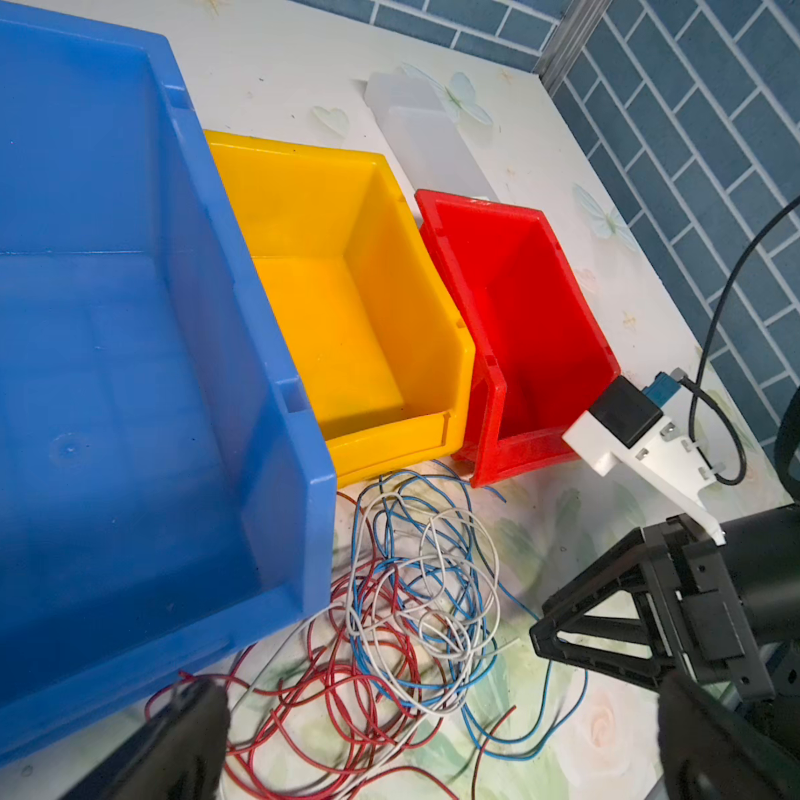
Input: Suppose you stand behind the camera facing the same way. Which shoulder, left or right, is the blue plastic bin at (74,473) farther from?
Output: right
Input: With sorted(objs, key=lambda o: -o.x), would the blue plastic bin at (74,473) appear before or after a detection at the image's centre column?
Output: after
